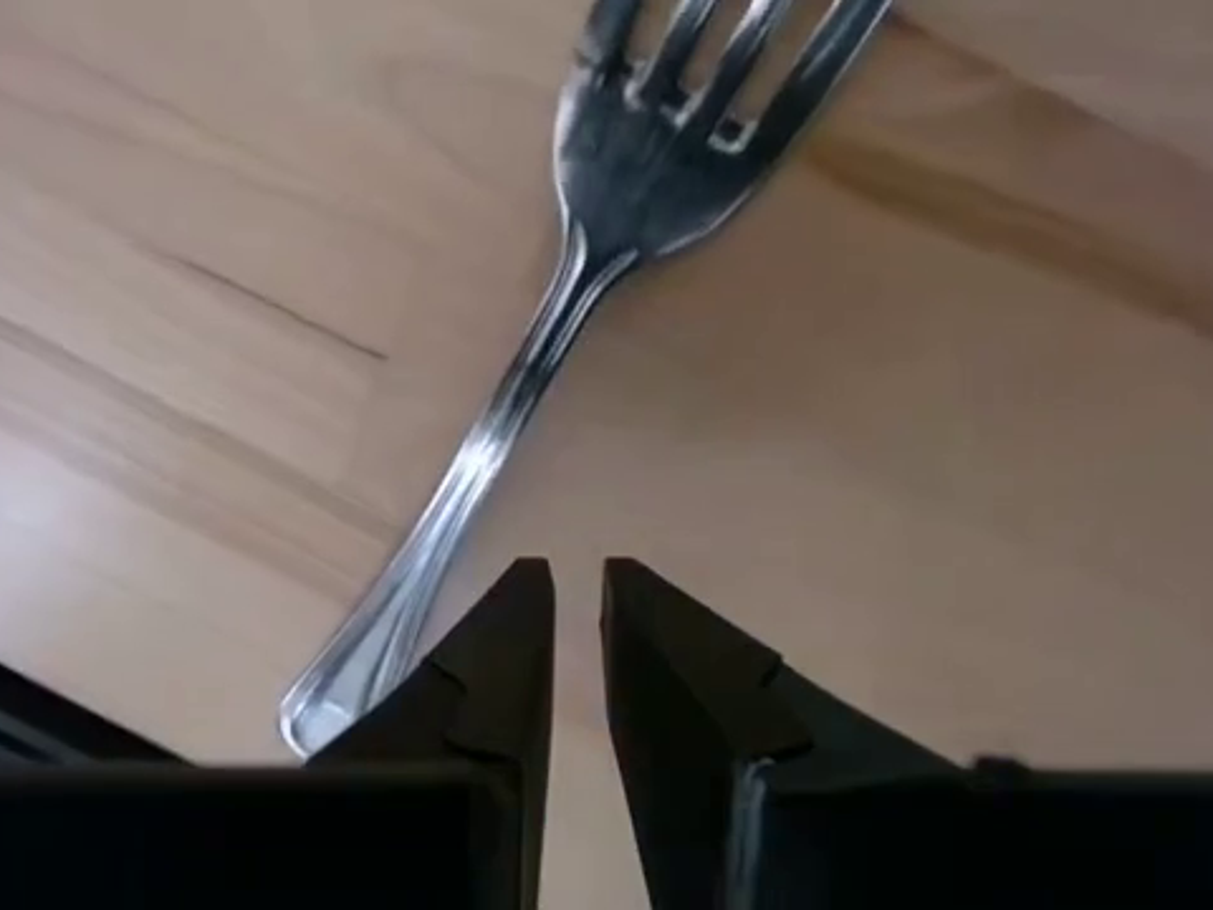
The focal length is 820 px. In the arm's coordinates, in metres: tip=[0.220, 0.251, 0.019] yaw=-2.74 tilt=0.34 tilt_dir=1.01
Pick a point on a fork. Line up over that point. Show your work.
Fork: at (663, 163)
Where the gripper would land: (609, 514)
Gap right in the picture ~ 0.003 m
Gap up in the picture ~ 0.052 m
Picture right, in the arm's axes = (cos(yaw), sin(yaw)) = (cos(-2.74), sin(-2.74)) = (-0.920, -0.391)
Picture up, in the arm's axes = (-sin(yaw), cos(yaw)) = (0.391, -0.920)
Move = gap right * picture right + gap up * picture up = 0.003 * (-0.920, -0.391) + 0.052 * (0.391, -0.920) = (0.018, -0.049) m
New position = tip + move = (0.220, 0.251) + (0.018, -0.049) = (0.238, 0.202) m
Distance to move = sqrt(0.018**2 + (-0.049)**2) = 0.052 m
Lined up already (within 0.02 m)? 0.052 >= 0.02, so no
